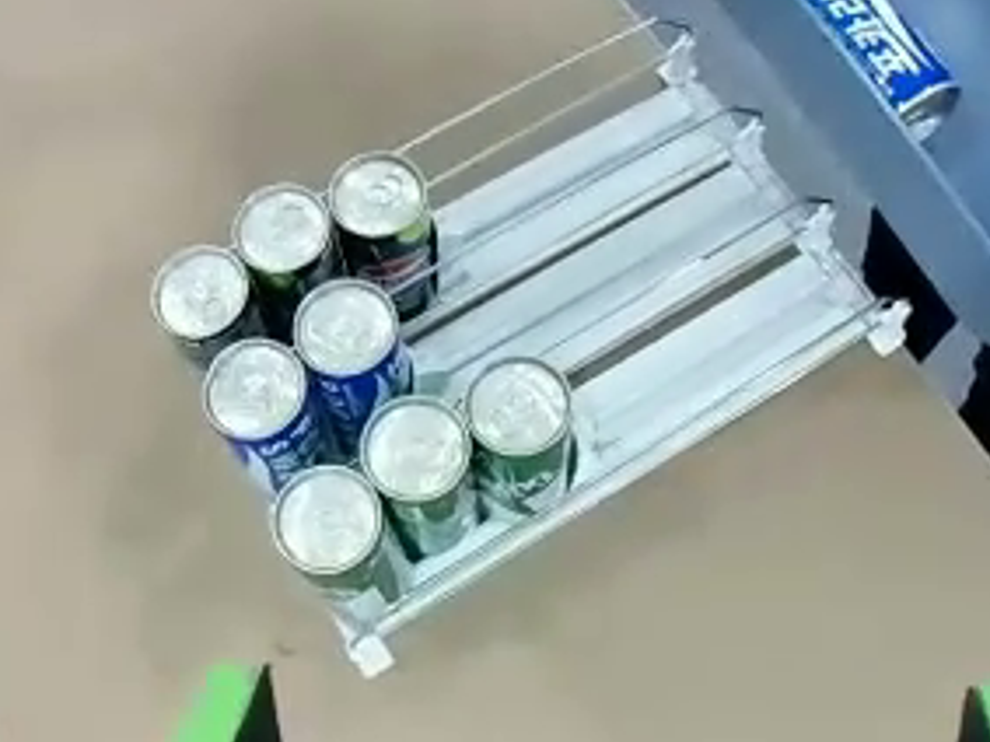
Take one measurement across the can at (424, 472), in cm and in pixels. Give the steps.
True size ≈ 4.7 cm
Opposite edges: (382, 495), (472, 448)
Size in the image = √((472 - 382)² + (495 - 448)²) = 102 px
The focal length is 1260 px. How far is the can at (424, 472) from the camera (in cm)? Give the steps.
Depth = focal length · true size / size in the image = 1260 · 4.7 / 102 = 58.1 cm
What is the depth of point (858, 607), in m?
0.70
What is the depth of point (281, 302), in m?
0.67
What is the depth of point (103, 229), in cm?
77.7
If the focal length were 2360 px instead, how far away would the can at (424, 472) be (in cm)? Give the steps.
Depth = focal length · true size / size in the image = 2360 · 4.7 / 102 = 108.7 cm
